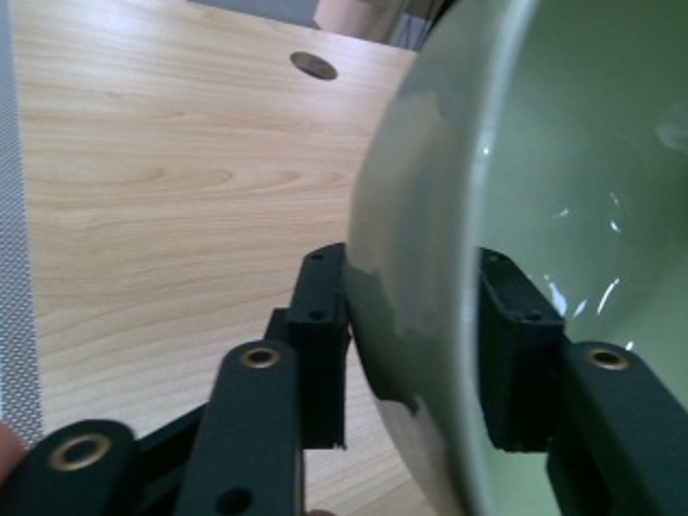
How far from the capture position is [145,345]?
0.213m

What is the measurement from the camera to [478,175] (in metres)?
0.060

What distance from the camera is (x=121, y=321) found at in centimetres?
21.6

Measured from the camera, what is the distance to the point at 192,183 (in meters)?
0.291

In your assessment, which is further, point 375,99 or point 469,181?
point 375,99

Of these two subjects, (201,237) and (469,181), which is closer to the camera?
(469,181)

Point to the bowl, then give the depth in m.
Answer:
(639, 216), 0.136 m

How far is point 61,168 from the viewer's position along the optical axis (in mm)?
261

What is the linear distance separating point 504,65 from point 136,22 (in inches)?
16.49

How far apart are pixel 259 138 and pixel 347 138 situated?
0.082 metres

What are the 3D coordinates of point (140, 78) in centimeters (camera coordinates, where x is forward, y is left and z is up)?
(34.2, 14.7, 13.0)

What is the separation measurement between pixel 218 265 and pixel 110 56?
0.665ft

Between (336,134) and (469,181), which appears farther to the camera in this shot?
(336,134)

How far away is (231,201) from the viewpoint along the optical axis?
295 millimetres

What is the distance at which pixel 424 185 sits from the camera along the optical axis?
68mm

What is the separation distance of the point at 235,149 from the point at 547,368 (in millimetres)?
292

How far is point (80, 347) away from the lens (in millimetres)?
202

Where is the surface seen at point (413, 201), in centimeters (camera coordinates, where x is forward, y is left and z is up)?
(7.0, -1.1, 0.9)
